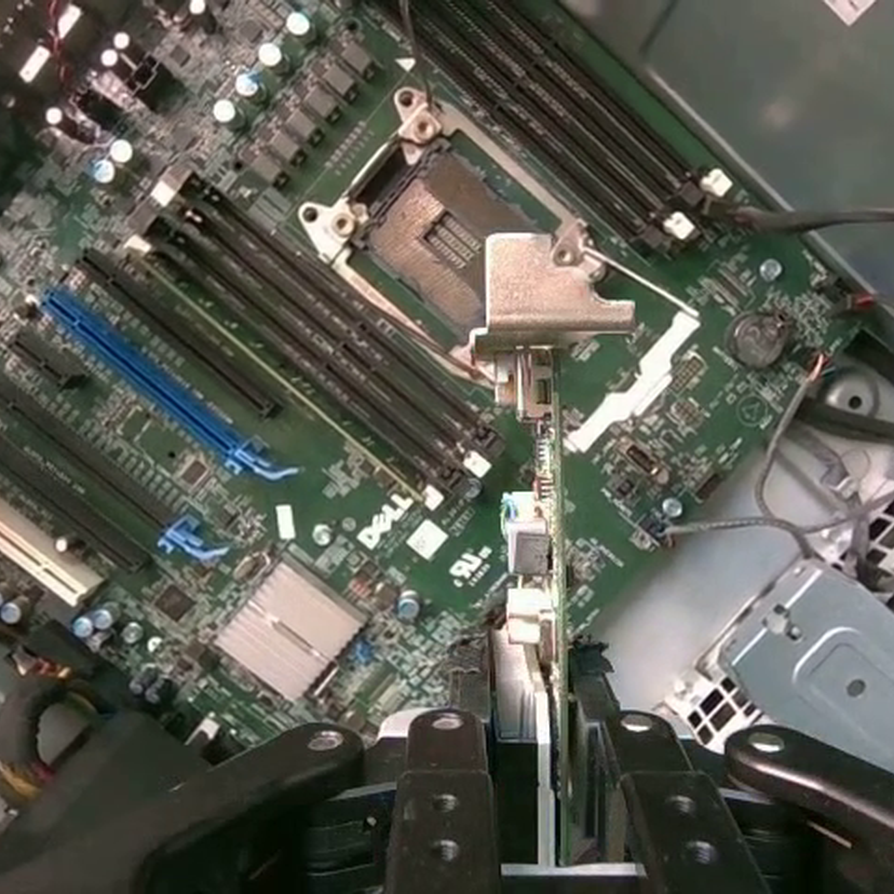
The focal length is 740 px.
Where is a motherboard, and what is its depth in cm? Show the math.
Location: (202, 436)
Endpoints: (99, 654), (596, 45)
Apparent span = sqrt((596 - 99)^2 + (654 - 45)^2) = 786 px
Real span ≈ 30.6 cm
Distance from the camera = focal length * real span / apparent span = 740 * 30.6 / 786 = 28.8 cm
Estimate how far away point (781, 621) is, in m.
0.223
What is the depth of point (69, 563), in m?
0.284
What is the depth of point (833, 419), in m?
0.306
